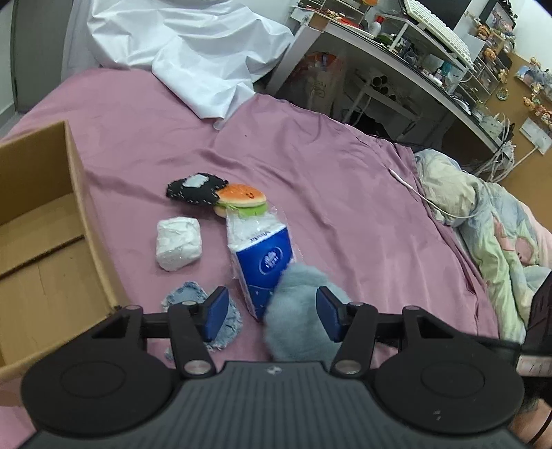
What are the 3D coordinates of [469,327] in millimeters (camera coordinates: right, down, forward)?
(304, 150, 291)

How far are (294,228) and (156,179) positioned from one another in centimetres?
17.3

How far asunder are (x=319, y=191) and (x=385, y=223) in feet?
0.418

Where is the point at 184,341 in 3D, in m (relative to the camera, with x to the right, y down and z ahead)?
(-0.027, 0.034, 0.070)

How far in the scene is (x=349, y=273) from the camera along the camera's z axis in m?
0.281

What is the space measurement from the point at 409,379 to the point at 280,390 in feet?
0.106

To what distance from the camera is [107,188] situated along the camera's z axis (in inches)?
9.64

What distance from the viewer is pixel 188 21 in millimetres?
497

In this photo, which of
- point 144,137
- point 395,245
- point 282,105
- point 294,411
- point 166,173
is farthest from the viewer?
point 282,105

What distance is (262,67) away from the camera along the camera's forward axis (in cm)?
55.9

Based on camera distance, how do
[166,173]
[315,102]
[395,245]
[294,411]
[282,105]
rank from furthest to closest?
[315,102] > [282,105] > [395,245] > [166,173] > [294,411]

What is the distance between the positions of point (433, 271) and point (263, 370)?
393mm

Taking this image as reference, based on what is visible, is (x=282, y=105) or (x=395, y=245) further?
(x=282, y=105)

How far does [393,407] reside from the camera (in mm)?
42

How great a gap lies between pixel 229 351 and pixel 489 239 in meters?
0.596

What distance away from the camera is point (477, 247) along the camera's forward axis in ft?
1.481

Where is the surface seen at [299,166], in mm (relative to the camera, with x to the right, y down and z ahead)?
(40, -95, 373)

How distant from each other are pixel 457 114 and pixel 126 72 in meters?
0.887

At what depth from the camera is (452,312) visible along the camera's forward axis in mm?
309

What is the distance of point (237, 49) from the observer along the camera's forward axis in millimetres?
527

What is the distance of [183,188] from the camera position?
25.2 cm

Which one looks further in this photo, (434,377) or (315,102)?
(315,102)

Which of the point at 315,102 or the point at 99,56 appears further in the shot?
the point at 315,102
